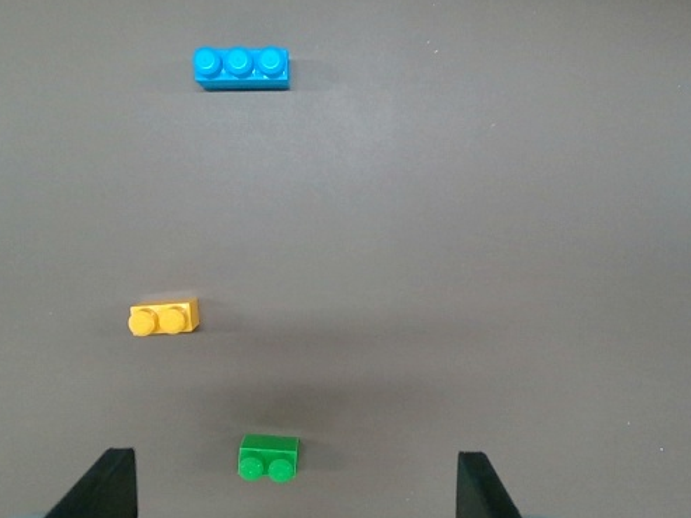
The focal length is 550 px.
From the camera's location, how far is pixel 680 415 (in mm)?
647

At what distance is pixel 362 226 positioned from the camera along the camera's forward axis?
0.605m

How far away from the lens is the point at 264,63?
0.541m

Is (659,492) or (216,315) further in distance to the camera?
(659,492)

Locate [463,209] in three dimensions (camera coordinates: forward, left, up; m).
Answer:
(0.608, -0.131, 0.055)

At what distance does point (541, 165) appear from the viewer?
608 millimetres

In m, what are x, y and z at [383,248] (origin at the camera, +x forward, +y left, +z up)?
(0.609, -0.042, 0.012)

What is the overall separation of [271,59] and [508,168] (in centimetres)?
28.1

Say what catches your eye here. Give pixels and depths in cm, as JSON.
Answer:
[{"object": "blue three-stud brick", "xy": [243, 66], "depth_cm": 54.1}, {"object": "yellow block", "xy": [164, 319], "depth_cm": 55.2}, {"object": "green two-stud brick", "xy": [269, 455], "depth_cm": 58.6}]

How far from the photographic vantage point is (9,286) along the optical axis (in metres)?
0.593

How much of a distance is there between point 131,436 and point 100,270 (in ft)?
0.636

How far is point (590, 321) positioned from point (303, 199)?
1.173 ft

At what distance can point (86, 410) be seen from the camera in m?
0.612

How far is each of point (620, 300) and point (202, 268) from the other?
47.7 centimetres

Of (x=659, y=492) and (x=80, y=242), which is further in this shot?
(x=659, y=492)

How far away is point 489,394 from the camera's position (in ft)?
2.075

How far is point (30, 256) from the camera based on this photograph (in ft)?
1.937
